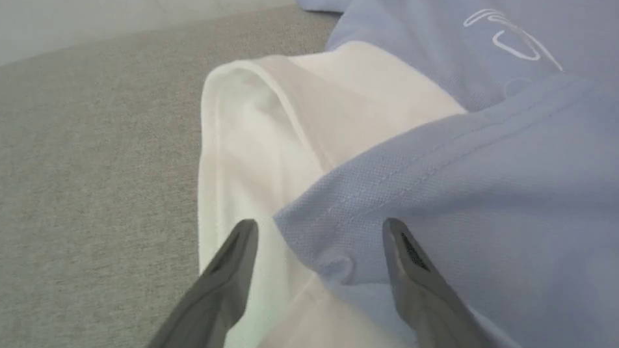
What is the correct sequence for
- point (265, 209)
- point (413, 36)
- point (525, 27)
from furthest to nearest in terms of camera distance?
point (525, 27)
point (413, 36)
point (265, 209)

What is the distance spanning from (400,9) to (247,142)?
0.115 meters

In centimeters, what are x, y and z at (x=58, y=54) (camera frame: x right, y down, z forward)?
(-20.3, -9.7, 26.8)

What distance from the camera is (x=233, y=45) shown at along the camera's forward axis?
231 millimetres

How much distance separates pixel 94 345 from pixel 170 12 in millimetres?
396

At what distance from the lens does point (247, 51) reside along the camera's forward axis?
0.731 ft

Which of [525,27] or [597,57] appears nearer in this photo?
[597,57]

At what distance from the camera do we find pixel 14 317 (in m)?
0.134

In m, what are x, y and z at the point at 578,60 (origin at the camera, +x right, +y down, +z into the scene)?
(0.154, -0.066, 0.171)

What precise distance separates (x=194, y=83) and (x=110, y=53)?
9.8 cm

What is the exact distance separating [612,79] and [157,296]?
247 mm

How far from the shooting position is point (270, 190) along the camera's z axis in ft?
0.463

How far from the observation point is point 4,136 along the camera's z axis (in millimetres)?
207

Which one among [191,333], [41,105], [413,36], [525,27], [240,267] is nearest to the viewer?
[191,333]

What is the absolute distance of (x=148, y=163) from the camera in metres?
0.171

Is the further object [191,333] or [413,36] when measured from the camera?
[413,36]

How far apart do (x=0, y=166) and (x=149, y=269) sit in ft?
0.436

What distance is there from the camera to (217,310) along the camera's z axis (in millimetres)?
73

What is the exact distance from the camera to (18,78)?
254mm

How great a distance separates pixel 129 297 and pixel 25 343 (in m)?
0.045

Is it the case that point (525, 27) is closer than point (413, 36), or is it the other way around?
point (413, 36)

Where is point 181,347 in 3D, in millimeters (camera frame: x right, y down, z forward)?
(-25, 34, 62)

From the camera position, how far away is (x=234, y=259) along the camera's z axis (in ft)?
0.287
